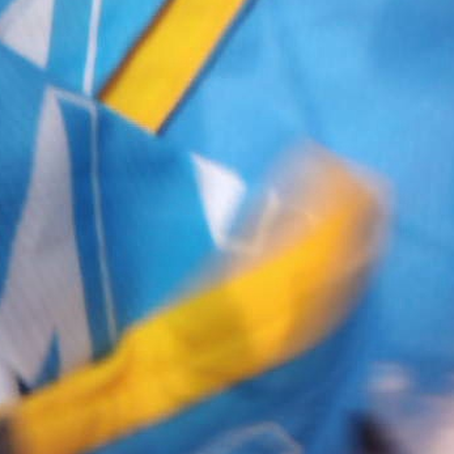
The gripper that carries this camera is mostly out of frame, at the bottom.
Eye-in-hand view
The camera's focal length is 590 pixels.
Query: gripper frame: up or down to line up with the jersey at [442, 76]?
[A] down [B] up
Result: B
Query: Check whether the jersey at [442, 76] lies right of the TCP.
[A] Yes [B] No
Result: A
